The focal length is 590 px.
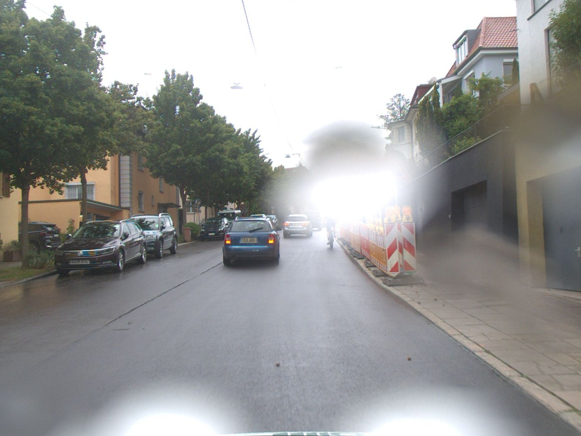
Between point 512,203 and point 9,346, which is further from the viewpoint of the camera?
point 512,203

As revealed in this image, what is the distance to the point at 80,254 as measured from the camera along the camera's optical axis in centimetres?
1640

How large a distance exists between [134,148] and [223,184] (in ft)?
82.5

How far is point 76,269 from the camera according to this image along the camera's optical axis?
1630 cm

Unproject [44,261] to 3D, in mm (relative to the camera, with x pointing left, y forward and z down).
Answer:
(7601, 18078, 1277)

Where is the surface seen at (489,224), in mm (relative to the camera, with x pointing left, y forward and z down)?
(-4875, 14401, 147)

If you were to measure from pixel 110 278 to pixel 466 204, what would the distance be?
9.78m

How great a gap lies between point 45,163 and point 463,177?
12683 millimetres

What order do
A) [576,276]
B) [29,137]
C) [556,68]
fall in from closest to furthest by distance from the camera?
[576,276] → [556,68] → [29,137]

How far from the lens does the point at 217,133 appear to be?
3891 cm

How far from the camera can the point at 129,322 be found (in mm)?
8195

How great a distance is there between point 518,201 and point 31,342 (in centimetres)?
998

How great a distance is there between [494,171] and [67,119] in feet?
40.9

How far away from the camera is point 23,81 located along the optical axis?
15783 mm

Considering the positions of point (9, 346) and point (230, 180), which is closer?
point (9, 346)

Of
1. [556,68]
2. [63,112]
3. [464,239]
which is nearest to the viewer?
[556,68]

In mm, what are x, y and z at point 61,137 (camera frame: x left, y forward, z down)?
(6487, 16561, -2167)

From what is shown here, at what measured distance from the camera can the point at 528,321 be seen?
807 centimetres

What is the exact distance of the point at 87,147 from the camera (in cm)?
2106

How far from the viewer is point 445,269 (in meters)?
15.6

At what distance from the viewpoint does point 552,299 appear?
9766 mm

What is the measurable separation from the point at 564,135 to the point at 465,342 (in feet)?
17.5

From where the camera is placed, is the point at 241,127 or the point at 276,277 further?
the point at 241,127
